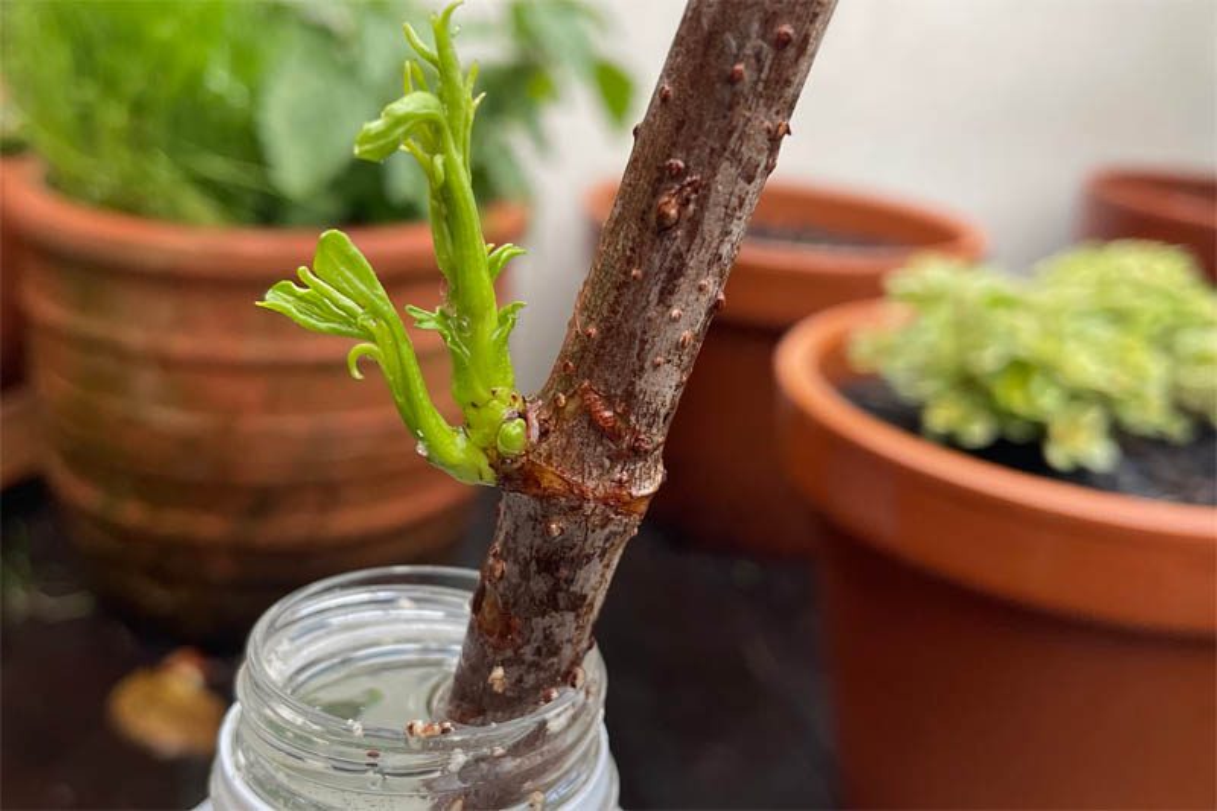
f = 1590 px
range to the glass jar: 11.1 inches
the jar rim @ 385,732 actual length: 2.2 inches
